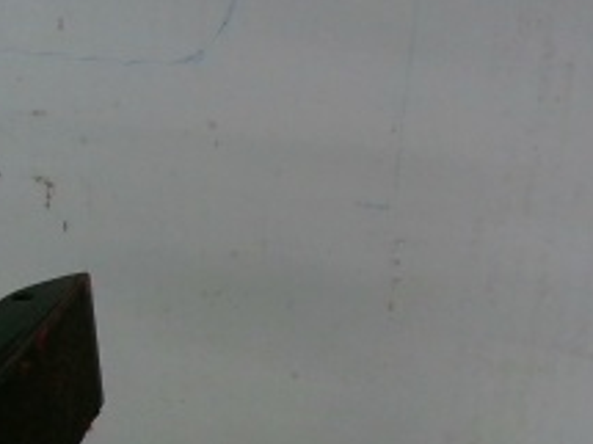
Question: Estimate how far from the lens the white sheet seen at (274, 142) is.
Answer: 22.4 cm

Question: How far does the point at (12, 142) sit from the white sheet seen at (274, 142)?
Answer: 10.3 cm

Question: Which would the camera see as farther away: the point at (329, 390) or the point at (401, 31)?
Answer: The point at (329, 390)

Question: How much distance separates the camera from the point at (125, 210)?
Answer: 23.7 cm

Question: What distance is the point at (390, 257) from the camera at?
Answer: 22.9 cm

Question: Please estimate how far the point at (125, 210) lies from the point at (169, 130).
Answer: 3.7 cm

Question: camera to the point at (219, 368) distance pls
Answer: 25.0 cm

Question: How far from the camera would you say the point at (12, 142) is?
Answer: 23.6 cm

